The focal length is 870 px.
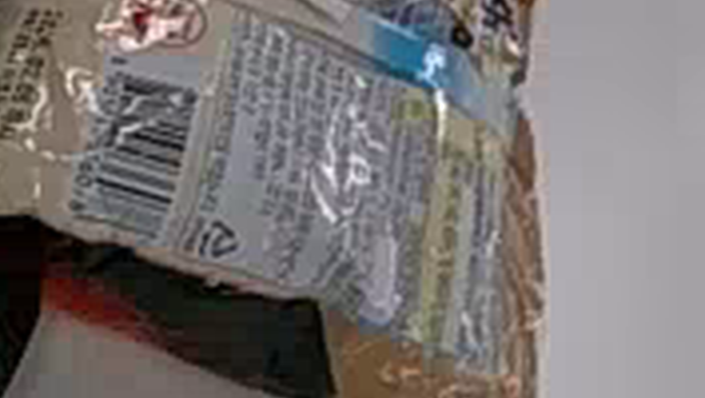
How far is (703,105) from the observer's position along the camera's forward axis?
0.419m

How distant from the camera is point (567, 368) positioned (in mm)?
277

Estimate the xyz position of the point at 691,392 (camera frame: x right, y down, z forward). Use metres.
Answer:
(0.113, 0.064, 0.301)

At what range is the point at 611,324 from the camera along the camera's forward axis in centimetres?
29.8

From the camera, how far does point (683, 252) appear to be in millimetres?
343

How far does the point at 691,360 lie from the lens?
12.21 inches

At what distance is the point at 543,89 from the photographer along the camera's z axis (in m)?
0.354

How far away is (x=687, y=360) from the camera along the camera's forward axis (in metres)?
0.309

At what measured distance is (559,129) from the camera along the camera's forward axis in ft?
1.130

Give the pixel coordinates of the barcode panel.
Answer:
[137,153]
